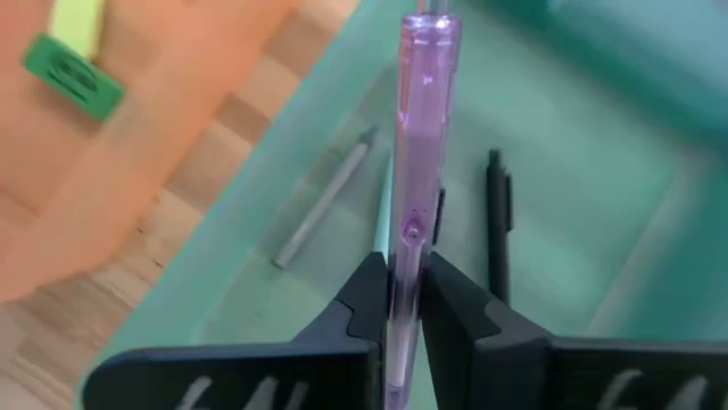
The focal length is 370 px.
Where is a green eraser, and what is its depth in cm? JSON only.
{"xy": [54, 62], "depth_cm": 17.7}
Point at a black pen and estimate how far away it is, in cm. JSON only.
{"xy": [498, 197], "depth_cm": 19.1}
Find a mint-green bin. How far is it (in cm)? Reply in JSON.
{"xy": [620, 232], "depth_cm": 20.0}
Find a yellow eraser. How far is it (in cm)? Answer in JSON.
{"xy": [74, 29], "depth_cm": 18.5}
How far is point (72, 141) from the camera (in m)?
0.190
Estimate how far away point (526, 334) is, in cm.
6.1
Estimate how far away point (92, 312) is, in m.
0.185
